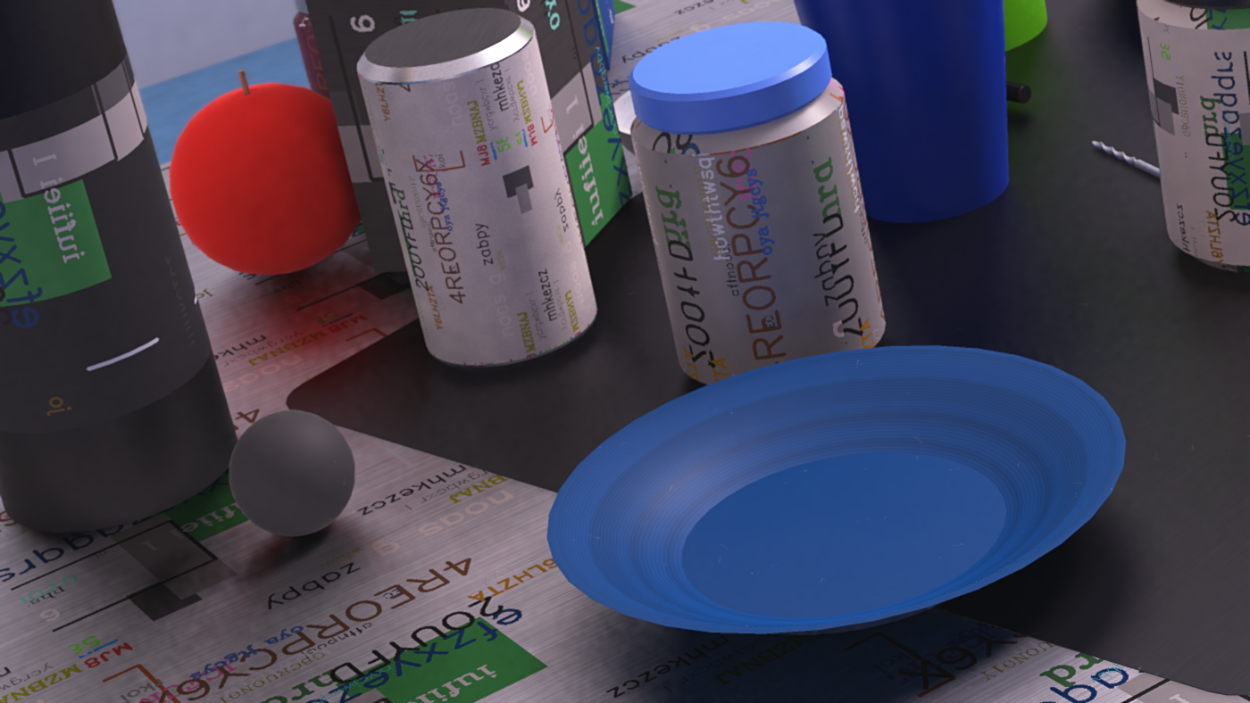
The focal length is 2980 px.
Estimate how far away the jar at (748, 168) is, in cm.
104.6
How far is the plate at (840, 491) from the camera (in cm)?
91.5
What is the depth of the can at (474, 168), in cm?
110.3
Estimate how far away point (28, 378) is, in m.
1.028
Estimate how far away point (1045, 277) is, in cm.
108.3
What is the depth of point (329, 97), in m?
1.258
